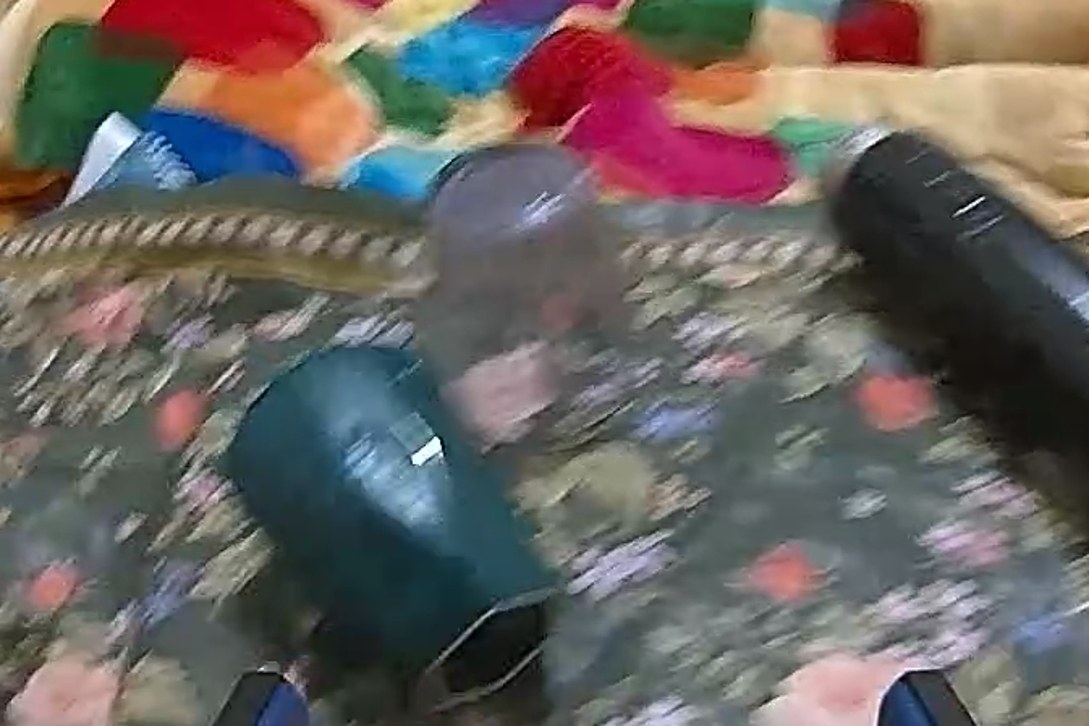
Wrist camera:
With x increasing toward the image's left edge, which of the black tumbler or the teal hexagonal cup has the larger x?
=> The teal hexagonal cup.
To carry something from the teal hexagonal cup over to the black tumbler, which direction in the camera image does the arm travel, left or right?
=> Right.
